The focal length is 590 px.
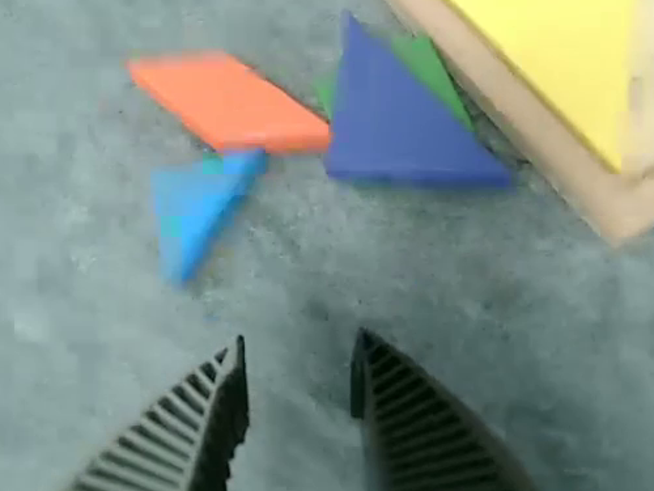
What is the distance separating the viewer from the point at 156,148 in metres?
0.177

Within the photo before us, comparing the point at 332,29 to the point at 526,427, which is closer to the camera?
the point at 526,427

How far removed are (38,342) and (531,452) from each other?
13.3 cm

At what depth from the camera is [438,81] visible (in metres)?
0.159

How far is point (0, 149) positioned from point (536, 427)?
0.576 feet

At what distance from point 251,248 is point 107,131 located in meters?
0.061

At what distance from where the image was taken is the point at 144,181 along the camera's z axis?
6.89 inches

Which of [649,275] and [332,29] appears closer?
[649,275]

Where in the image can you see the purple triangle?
[406, 121]

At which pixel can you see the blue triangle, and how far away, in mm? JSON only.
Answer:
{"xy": [192, 212], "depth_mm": 165}

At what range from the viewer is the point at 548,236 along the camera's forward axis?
0.156 metres

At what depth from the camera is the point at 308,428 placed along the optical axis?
150mm

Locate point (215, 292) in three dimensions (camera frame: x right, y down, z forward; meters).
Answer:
(-0.031, 0.013, 0.163)

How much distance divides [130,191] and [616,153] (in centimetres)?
13.1

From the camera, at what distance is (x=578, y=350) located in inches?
5.83

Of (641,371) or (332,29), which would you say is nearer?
(641,371)

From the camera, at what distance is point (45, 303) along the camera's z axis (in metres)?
0.168

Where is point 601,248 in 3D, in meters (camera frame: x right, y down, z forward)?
(0.068, 0.001, 0.153)

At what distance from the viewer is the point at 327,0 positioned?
18.2cm
